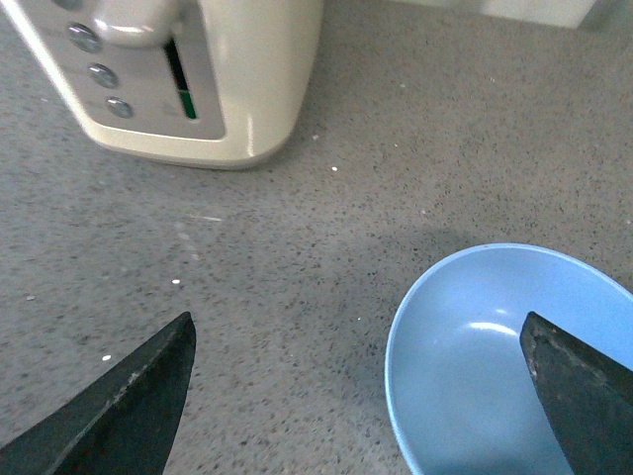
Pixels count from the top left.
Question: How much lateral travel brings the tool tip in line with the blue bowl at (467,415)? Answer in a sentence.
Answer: Measured left/right from the fingertips, the blue bowl sits 6.9 centimetres right.

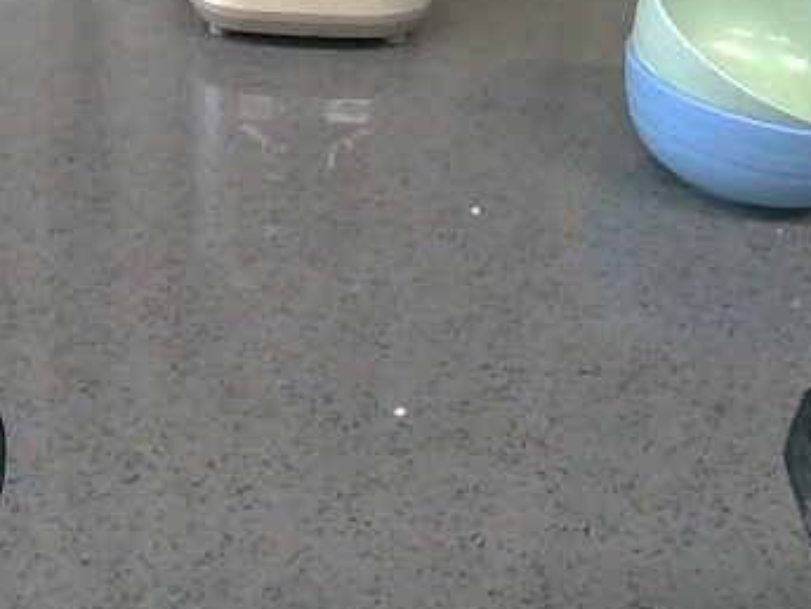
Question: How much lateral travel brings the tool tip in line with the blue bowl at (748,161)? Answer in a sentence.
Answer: Measured left/right from the fingertips, the blue bowl sits 17.9 centimetres right.

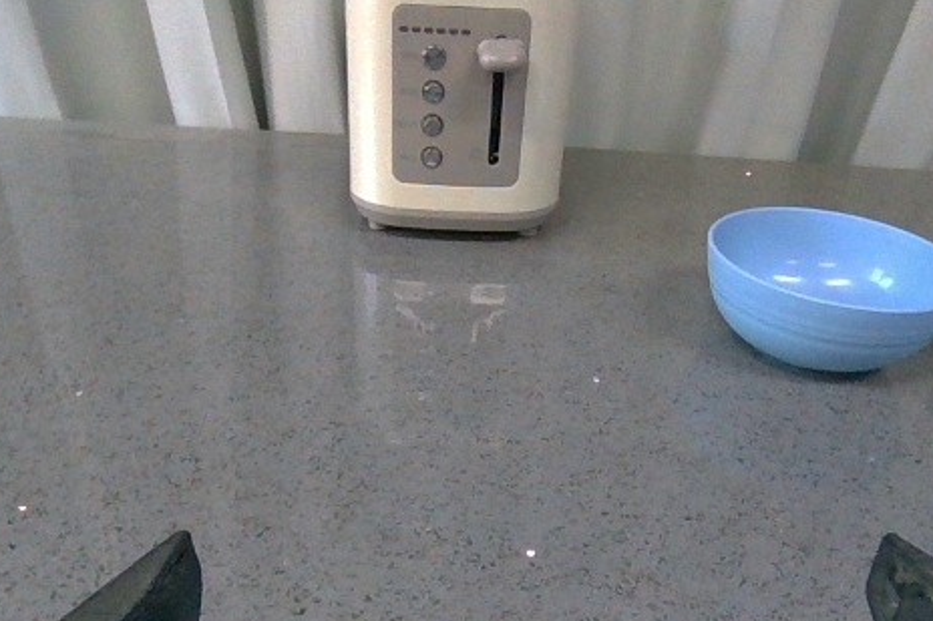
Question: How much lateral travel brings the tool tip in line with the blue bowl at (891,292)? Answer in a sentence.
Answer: Measured left/right from the fingertips, the blue bowl sits 24.2 centimetres right.

